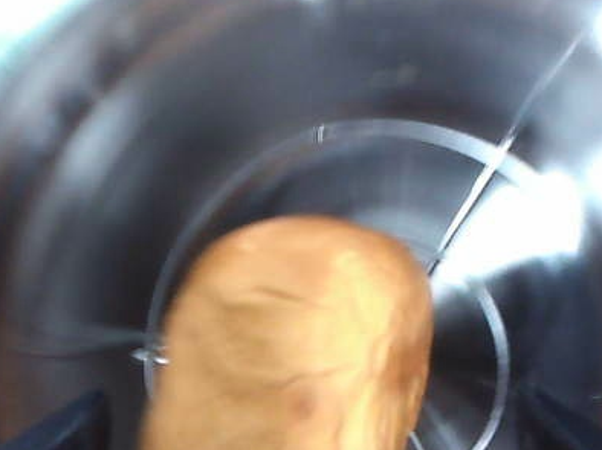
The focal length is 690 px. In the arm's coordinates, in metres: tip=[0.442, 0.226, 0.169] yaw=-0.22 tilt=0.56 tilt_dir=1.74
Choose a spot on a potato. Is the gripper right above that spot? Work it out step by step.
Potato: at (286, 417)
Going straight down, the gripper lands at: (317, 411)
Offset right in the picture ≈ -0.003 m
Offset up in the picture ≈ -0.001 m
Picture right, in the arm's axes = (cos(yaw), sin(yaw)) = (cos(-0.22), sin(-0.22)) = (0.976, -0.218)
Picture up, in the arm's axes = (-sin(yaw), cos(yaw)) = (0.218, 0.976)
Move = offset right × picture right + offset up × picture up = -0.003 × (0.976, -0.218) + (-0.001) × (0.218, 0.976) = (-0.003, 0.000) m
Goal = tip + move = (0.442, 0.226) + (-0.003, 0.000) = (0.439, 0.226) m
Distance to move = √((-0.003)² + 0.000²) = 0.003 m
Lined up (within 0.02 m)? 0.003 < 0.02, so yes
